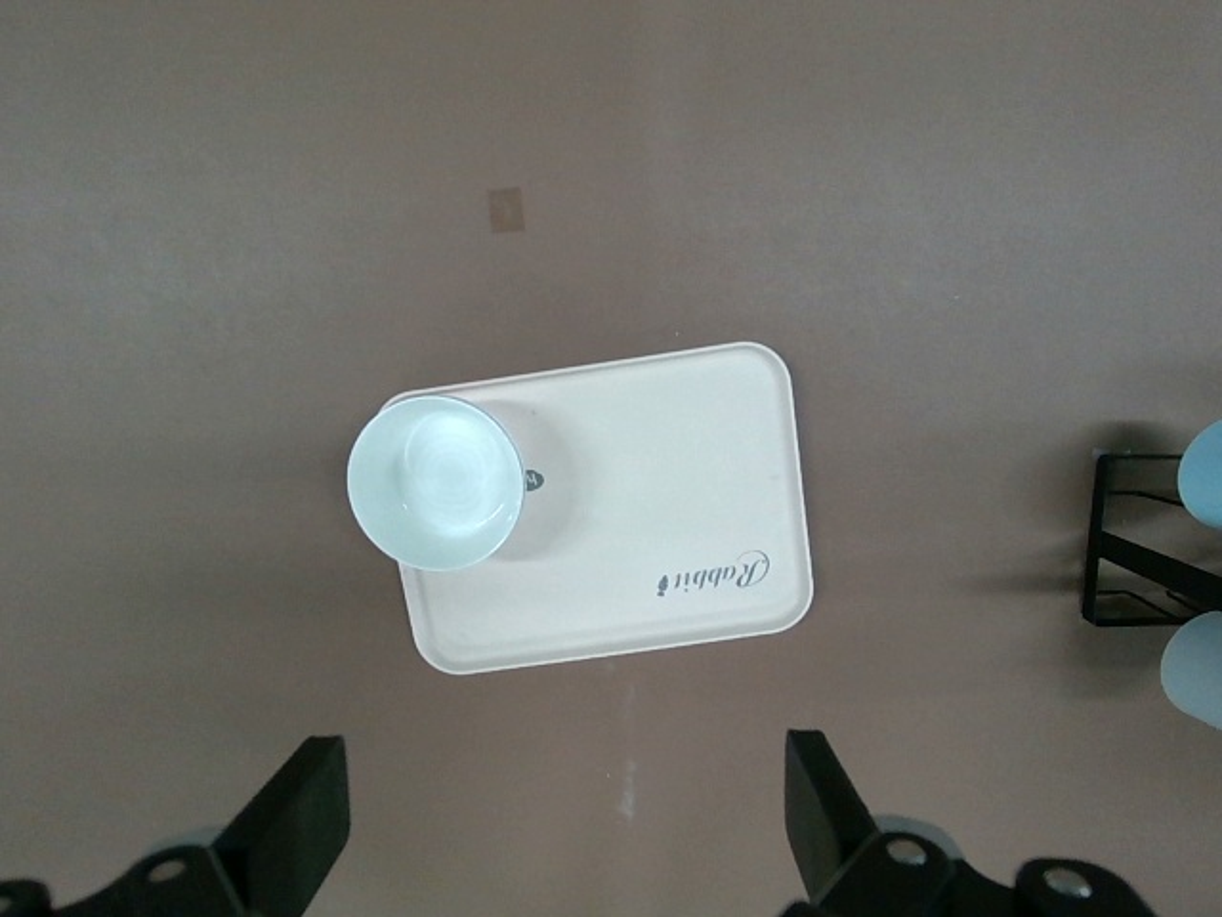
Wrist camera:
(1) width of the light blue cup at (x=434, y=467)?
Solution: To fit around the light blue cup at (x=434, y=467), the fingers should spread 0.117 m.
